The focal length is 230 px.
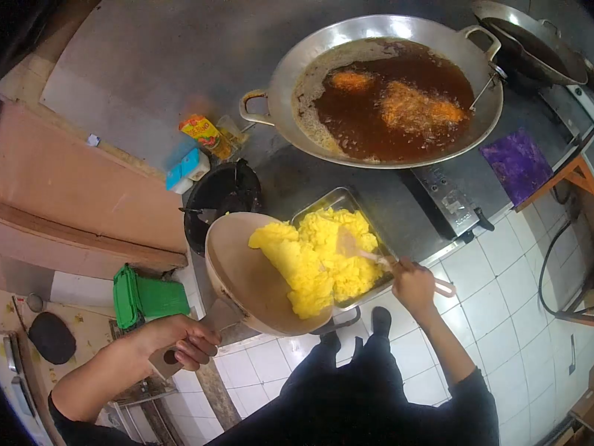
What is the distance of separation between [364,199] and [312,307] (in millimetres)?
339

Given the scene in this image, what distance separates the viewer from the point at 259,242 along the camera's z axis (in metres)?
0.55

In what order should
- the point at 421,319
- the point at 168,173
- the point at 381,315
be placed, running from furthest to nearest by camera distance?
the point at 381,315, the point at 168,173, the point at 421,319

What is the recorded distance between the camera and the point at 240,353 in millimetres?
1522

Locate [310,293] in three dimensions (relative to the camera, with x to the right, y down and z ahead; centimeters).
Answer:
(3.1, 17.6, 54.8)

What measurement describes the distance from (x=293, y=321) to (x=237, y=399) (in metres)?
1.71

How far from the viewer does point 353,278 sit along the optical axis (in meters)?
0.56

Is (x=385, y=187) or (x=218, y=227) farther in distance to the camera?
(x=385, y=187)

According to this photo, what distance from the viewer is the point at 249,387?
1428 millimetres

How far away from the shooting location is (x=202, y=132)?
28.74 inches

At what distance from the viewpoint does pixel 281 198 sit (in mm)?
772

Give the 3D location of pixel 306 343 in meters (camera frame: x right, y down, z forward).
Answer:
(0.052, 0.787, 1.350)

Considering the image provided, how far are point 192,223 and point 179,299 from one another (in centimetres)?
123.0

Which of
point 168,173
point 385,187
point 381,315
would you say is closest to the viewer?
point 385,187

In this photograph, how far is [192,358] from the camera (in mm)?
198

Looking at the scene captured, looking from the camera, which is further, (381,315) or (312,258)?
(381,315)

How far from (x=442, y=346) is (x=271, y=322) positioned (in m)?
0.35

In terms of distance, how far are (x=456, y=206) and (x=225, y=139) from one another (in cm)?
81.3

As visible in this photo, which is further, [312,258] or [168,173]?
[168,173]

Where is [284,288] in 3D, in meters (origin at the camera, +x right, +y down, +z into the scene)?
(-0.031, 0.159, 0.542)

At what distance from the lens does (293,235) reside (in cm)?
56.6

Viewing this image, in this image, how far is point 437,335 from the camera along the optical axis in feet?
1.05

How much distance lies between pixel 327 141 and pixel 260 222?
0.26 metres
